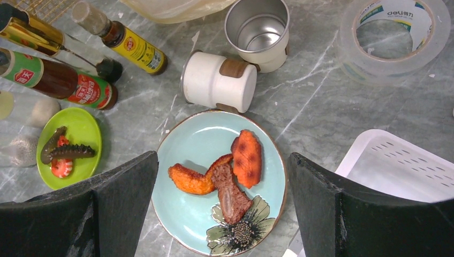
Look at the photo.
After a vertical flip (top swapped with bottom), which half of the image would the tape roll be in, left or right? right
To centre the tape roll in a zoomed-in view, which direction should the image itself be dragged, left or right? left
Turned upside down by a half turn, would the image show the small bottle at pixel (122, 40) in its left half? no
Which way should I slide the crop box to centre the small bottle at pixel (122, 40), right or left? left
